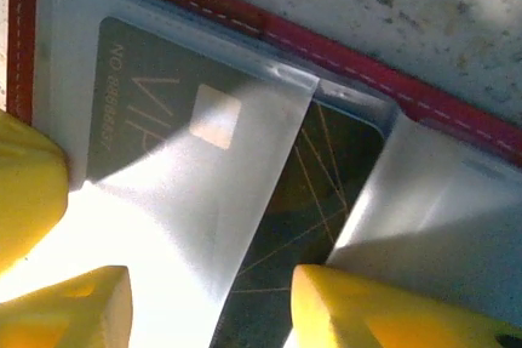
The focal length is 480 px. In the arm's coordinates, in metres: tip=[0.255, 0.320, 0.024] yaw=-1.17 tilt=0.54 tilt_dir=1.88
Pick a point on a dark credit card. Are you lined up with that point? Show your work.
Dark credit card: at (332, 182)
Spot straight below the gripper: (229, 269)
Offset right in the image ≈ 0.019 m
Offset up in the image ≈ 0.027 m
Image right, in the arm's axes = (cos(yaw), sin(yaw)) = (cos(-1.17), sin(-1.17)) = (0.390, -0.921)
Image up, in the arm's axes = (-sin(yaw), cos(yaw)) = (0.921, 0.390)
Move = offset right · image right + offset up · image up = 0.019 · (0.390, -0.921) + 0.027 · (0.921, 0.390) = (0.032, -0.007) m
Target = tip + move = (0.255, 0.320) + (0.032, -0.007) = (0.287, 0.313) m
Length of the move = √(0.032² + (-0.007)²) = 0.033 m
Lined up (within 0.02 m)? 0.033 ≥ 0.02, so no
